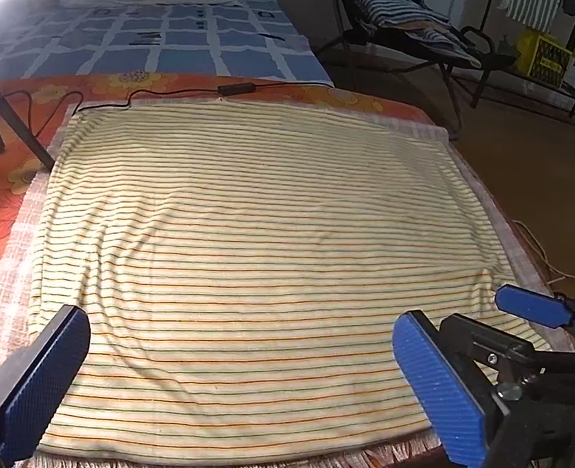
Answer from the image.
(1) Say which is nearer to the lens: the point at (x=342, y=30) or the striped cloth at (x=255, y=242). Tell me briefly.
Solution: Should be the striped cloth at (x=255, y=242).
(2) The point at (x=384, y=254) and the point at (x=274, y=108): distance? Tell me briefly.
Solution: It's about 291 millimetres.
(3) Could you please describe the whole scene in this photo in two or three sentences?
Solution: A cream cloth with thin coloured stripes is spread out flat, with an orange floral fabric and a blue patterned fabric beyond it. Blue and black gripper parts show at the lower corners, and a black cable runs along the far edge of the striped cloth. In the background, a dark-framed chair with striped fabric on it stands on a brown floor.
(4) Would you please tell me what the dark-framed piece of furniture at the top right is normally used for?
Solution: It looks like a chair, which is normally used for sitting on.
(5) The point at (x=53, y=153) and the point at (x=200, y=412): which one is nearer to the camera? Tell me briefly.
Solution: The point at (x=200, y=412) is closest.
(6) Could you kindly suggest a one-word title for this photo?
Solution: Stripes
